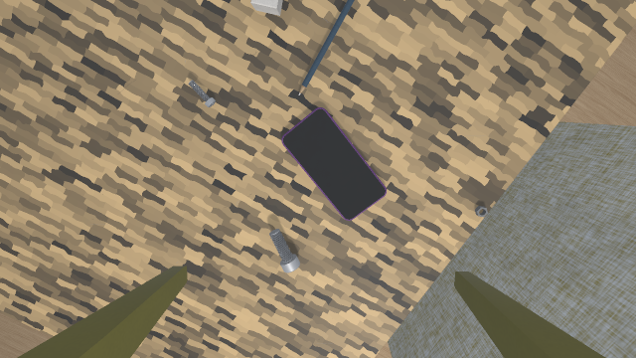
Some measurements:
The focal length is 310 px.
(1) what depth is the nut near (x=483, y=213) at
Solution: 16.0 in
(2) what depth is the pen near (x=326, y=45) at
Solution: 14.1 in
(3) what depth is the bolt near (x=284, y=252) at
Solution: 16.0 in
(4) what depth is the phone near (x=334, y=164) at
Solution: 15.3 in
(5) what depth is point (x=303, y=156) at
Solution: 15.2 in
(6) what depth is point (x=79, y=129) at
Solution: 15.4 in
